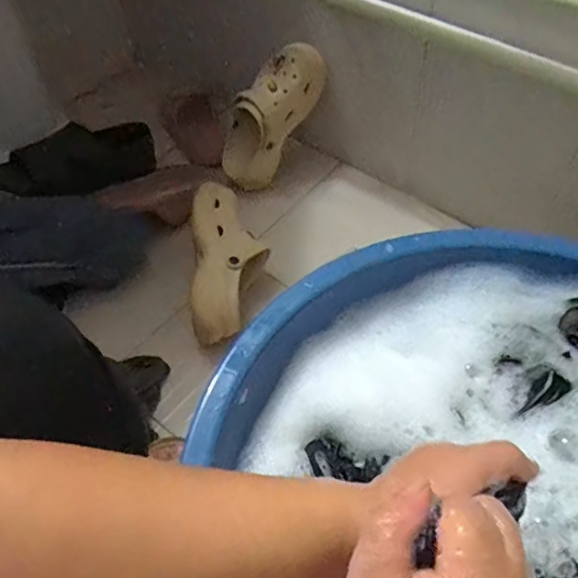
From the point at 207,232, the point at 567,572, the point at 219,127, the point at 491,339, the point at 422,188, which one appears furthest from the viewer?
the point at 422,188

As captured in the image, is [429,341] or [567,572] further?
[429,341]

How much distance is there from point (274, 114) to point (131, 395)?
0.516 metres

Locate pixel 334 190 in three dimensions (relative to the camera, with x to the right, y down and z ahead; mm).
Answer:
(87, -189, 1109)

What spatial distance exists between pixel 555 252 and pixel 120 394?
0.562 m

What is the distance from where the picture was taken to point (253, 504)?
0.891 ft

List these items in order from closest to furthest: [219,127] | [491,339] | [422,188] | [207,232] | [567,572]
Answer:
1. [567,572]
2. [491,339]
3. [207,232]
4. [219,127]
5. [422,188]

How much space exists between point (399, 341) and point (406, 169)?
71.5cm

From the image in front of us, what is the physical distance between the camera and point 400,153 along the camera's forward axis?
3.658 feet

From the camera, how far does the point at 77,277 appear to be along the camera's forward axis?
941 mm

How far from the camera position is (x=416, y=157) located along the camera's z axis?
1123 millimetres

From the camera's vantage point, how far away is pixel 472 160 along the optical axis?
44.20 inches

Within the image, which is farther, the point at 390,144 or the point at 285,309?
the point at 390,144

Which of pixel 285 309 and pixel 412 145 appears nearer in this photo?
pixel 285 309

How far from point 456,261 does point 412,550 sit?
12.94 inches

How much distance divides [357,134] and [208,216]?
359mm

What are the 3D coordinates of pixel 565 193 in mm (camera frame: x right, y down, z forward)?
(531, -184, 1112)

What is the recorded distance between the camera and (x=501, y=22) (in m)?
0.855

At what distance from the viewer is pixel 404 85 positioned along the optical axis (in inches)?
41.01

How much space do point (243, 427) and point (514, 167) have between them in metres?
0.900

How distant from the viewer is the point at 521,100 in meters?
1.058

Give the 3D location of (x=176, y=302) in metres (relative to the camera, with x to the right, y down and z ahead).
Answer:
(-0.174, 0.021, 0.896)

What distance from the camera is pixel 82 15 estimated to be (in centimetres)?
60.1
